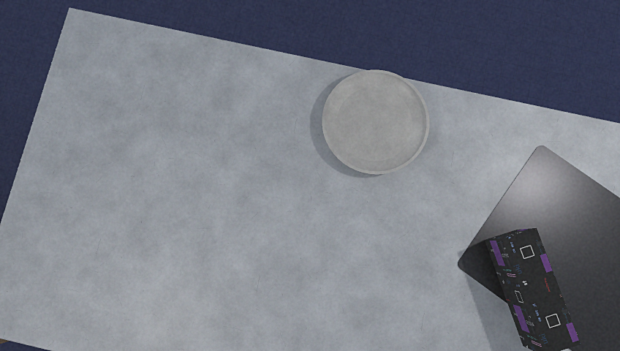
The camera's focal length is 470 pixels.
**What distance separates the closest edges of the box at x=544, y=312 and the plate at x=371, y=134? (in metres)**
0.168

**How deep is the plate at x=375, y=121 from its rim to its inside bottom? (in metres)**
0.016

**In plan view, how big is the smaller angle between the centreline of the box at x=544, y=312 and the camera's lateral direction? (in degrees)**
73

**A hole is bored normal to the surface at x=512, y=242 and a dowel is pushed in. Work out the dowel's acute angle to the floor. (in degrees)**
90

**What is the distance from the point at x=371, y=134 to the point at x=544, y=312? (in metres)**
0.363

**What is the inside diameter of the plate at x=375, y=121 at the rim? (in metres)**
0.164

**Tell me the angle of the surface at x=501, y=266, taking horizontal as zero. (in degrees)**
90

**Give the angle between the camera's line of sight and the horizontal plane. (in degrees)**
81

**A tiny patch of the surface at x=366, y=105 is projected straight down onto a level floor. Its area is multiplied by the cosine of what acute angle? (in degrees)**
0

